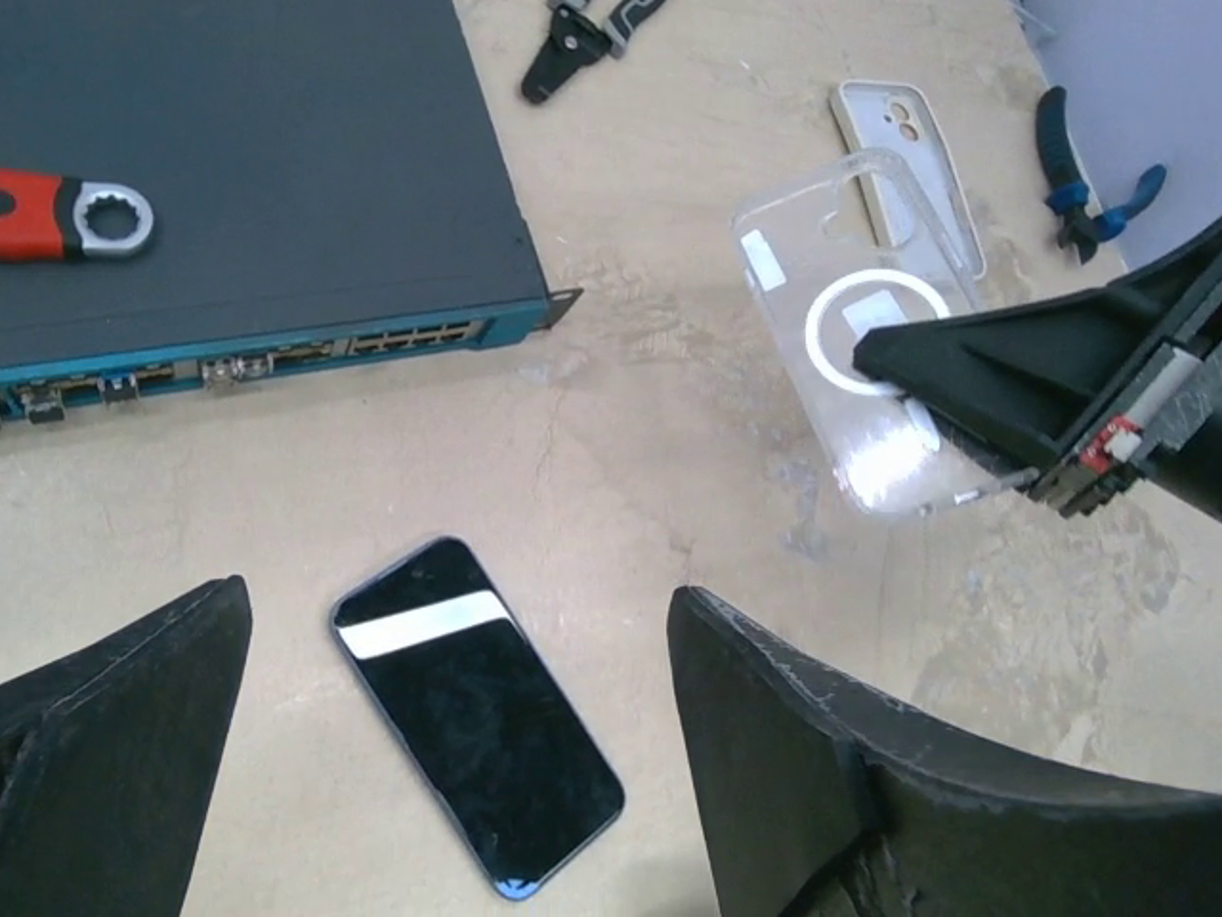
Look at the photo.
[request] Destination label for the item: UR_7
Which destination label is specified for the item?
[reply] UR_7
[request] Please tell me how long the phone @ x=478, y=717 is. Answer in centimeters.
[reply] 14.7 centimeters
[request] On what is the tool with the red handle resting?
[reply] On the dark, flat rack-mount device
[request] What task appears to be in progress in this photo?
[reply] A gripper appears to be handling a clear phone case, possibly to fit it onto a phone.
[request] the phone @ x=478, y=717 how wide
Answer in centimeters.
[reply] 6.9 centimeters
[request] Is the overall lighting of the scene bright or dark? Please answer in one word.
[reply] Bright
